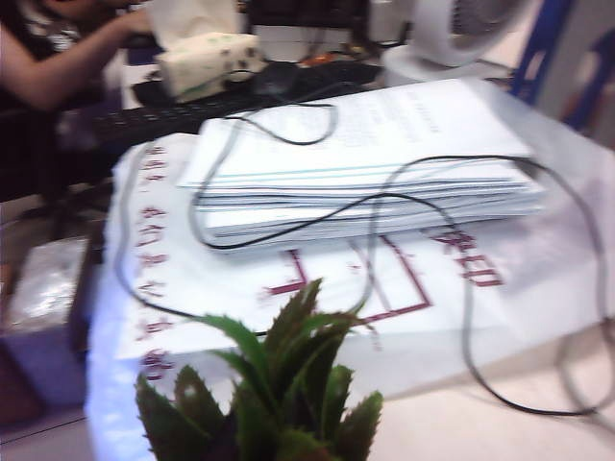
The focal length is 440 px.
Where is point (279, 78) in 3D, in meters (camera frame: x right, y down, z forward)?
(-0.047, -0.211, 0.612)

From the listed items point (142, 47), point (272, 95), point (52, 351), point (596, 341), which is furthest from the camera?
point (52, 351)

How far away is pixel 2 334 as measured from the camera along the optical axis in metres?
1.046

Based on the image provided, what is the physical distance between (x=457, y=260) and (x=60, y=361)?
111.5cm

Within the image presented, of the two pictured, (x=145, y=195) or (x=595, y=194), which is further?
(x=145, y=195)

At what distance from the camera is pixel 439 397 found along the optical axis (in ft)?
1.034

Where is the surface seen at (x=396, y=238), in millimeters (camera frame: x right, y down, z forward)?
(76, 9, 400)

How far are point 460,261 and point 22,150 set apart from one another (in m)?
1.130

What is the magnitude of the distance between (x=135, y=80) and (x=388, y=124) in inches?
20.15

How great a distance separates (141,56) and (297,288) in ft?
2.261

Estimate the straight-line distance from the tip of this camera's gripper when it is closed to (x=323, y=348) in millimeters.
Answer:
23

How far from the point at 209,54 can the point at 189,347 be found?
439mm

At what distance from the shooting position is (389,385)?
315mm

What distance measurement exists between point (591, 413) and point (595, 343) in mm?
69

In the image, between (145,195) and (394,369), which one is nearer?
(394,369)

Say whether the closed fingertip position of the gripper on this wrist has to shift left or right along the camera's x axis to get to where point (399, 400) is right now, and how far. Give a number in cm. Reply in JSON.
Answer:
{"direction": "right", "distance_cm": 7.0}

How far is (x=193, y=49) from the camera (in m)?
0.609

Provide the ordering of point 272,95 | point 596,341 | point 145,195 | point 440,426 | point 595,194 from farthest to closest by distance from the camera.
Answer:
1. point 272,95
2. point 145,195
3. point 595,194
4. point 596,341
5. point 440,426

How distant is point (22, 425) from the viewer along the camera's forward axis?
46.07 inches

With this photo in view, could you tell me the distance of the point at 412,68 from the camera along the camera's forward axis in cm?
69.6

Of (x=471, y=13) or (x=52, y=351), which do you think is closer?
(x=471, y=13)

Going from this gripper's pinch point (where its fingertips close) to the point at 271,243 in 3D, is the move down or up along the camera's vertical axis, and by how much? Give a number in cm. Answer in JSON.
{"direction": "up", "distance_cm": 2.5}

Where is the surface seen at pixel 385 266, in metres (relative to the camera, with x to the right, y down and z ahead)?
(0.062, 0.032, 0.374)

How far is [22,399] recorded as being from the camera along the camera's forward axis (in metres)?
1.148

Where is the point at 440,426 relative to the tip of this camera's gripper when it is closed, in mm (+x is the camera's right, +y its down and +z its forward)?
(96, 97, 203)

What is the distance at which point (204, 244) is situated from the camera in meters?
0.365

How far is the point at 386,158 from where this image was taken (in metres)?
0.417
